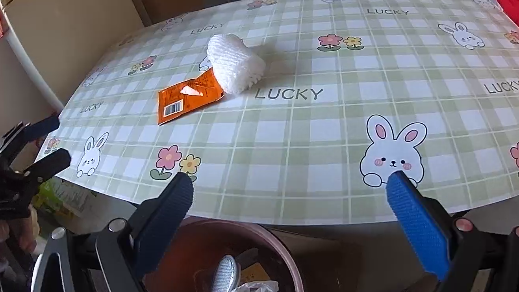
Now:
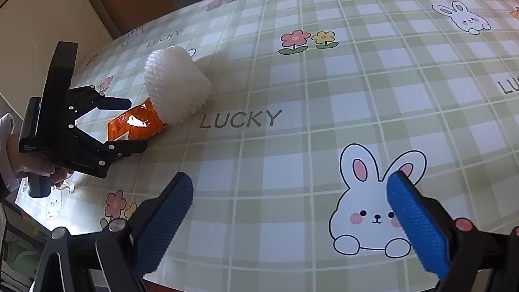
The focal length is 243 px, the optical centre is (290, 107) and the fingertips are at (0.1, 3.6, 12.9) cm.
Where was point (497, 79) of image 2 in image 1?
[483, 82]
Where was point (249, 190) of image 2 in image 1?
[299, 142]
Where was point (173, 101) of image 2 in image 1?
[235, 76]
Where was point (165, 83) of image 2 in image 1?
[229, 61]
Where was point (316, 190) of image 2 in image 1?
[350, 143]
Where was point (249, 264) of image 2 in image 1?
[299, 194]
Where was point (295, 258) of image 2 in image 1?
[335, 189]
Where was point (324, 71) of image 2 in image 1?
[353, 65]
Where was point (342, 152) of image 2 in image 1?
[368, 119]
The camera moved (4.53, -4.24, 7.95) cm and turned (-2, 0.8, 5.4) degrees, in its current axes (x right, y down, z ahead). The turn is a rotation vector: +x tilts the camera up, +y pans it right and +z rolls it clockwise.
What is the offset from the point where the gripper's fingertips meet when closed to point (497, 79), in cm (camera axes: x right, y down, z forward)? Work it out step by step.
In image 1: (483, 82)
Lens distortion: too large to triangulate
Depth ≈ 20.6 cm
Right of the camera ≈ 24.2 cm
Down from the camera ≈ -3.2 cm
Offset = (right, down, depth) - fingertips = (24.2, -3.2, 20.6) - (0.1, 3.6, 12.9) = (24.1, -6.8, 7.7) cm
Between the fingers? no
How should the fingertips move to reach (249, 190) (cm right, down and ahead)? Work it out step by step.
In image 1: (299, 142)
Lens distortion: too large to triangulate
Depth ≈ 19.8 cm
Right of the camera ≈ -3.5 cm
Down from the camera ≈ 7.1 cm
Offset = (right, down, depth) - fingertips = (-3.5, 7.1, 19.8) - (0.1, 3.6, 12.9) = (-3.6, 3.5, 6.9) cm
Between the fingers? no
